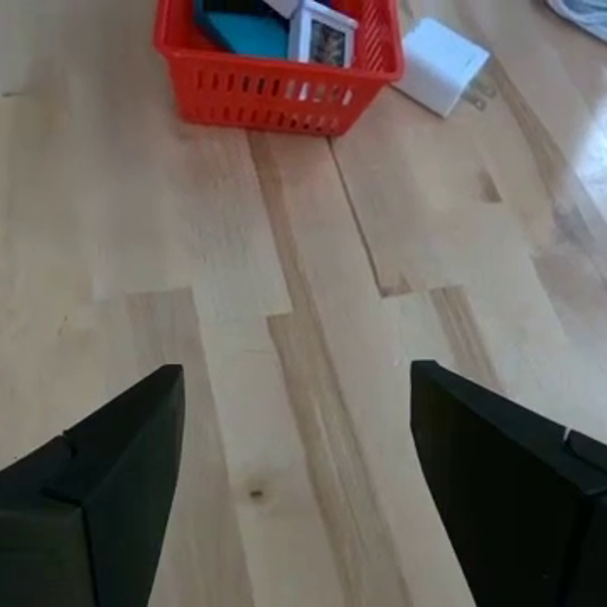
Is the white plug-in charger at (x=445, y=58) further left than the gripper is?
No
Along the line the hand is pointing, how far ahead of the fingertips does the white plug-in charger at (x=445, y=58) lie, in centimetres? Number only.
23.1
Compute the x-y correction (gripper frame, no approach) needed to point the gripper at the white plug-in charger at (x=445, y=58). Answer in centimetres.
9.3 to the right, 7.4 up
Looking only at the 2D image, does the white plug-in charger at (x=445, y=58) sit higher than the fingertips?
Yes
